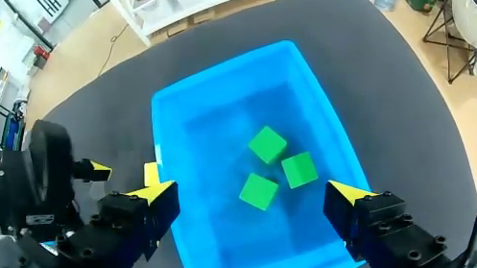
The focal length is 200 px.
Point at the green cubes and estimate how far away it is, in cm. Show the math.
Location: (259, 192)
Edge pixels: (244, 184), (274, 199)
Size in pixels = √((274 - 244)² + (199 - 184)²) = 34 px
Physical size ≈ 3.2 cm
Distance from the camera = focal length × physical size / size in pixels = 200 × 3.2 / 34 = 18.8 cm
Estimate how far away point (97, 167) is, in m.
0.211
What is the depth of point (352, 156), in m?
0.155
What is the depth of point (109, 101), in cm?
32.5
